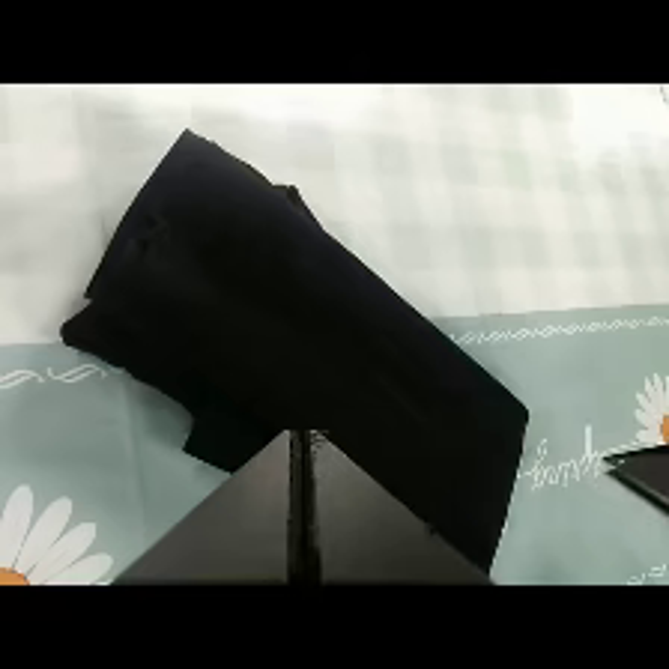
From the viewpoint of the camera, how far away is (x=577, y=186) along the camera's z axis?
71.5 centimetres

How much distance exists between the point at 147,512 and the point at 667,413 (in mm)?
538

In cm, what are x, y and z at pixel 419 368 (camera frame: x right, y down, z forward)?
(7.5, 1.6, 50.0)

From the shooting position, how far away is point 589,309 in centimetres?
67.7

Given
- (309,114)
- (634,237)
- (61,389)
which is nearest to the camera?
(61,389)

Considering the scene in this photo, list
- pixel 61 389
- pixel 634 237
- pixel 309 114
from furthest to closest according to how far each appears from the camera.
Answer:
pixel 634 237
pixel 309 114
pixel 61 389

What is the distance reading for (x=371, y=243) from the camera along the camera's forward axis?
0.543 metres

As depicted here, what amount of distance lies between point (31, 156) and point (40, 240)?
0.051 meters

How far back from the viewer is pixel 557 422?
2.003ft

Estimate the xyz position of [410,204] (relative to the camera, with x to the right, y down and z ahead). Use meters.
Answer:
(0.079, -0.114, 0.576)

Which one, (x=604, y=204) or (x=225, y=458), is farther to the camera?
(x=604, y=204)

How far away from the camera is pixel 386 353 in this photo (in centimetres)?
48.5

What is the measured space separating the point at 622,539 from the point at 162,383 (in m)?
0.436

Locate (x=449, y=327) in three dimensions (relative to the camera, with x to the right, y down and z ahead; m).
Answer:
(0.109, -0.015, 0.567)

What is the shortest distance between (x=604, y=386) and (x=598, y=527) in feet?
0.426

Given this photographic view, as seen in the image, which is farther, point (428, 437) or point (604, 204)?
point (604, 204)

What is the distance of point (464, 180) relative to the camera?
0.621 metres

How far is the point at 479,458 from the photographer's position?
51.7 cm

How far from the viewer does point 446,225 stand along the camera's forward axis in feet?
1.948

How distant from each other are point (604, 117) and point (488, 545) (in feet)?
1.666

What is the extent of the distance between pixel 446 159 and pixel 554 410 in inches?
9.19

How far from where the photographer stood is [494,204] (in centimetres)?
63.5

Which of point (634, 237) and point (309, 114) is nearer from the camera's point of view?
point (309, 114)
